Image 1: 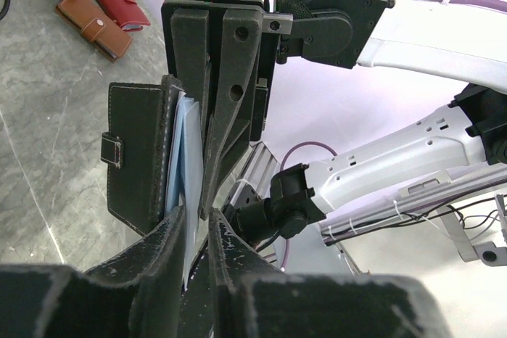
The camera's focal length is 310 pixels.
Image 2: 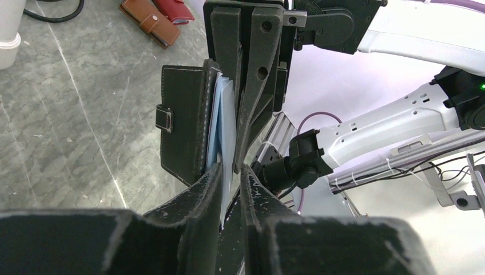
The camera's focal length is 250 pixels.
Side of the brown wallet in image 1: left.
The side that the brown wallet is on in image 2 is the left.
